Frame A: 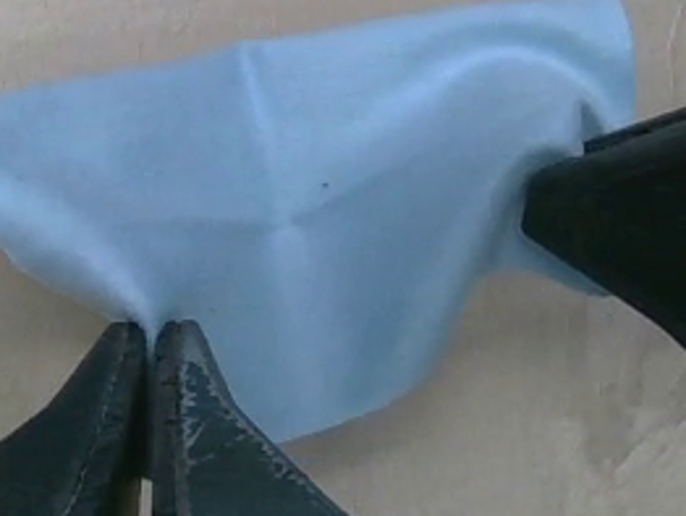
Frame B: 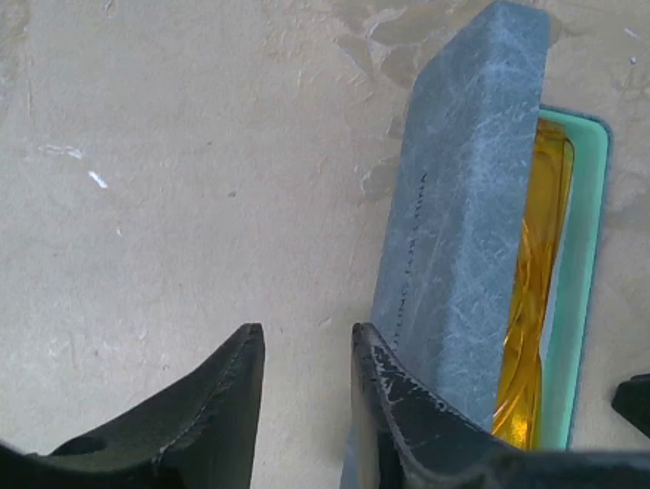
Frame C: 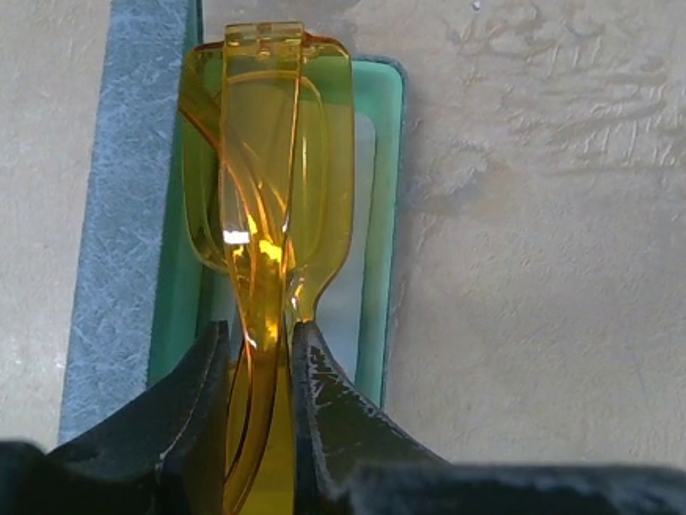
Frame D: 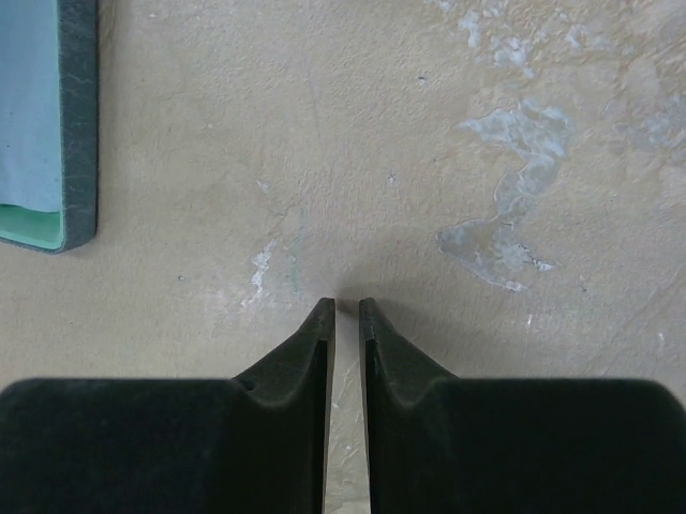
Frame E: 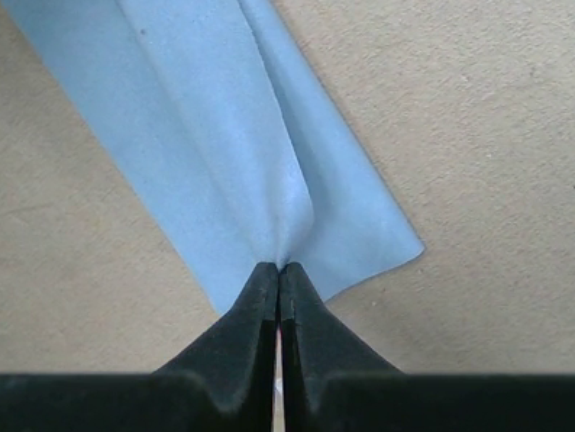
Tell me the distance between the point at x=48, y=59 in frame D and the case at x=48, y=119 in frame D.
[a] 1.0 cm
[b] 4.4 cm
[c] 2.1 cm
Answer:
[c]
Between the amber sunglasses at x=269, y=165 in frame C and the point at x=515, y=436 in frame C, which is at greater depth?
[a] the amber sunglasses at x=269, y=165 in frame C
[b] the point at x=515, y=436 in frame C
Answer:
[b]
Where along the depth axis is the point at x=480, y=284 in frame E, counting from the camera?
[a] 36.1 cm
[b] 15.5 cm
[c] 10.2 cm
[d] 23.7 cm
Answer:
[b]
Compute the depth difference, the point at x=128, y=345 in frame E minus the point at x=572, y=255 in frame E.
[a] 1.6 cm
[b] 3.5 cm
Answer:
[b]
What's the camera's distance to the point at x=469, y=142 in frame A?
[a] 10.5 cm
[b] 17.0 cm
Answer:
[b]
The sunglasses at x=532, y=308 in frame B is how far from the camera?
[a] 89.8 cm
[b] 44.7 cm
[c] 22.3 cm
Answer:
[c]
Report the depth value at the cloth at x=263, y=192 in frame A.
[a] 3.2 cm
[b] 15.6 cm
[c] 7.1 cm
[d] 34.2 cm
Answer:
[b]
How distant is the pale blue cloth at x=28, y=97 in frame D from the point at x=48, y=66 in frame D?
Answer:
1.5 cm
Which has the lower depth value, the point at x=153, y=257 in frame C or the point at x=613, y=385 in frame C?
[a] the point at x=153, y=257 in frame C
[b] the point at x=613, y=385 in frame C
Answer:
[a]
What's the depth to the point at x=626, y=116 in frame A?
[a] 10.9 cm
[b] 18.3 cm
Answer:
[b]
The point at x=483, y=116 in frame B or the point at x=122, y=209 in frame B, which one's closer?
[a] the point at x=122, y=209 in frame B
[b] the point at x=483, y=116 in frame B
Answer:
[b]
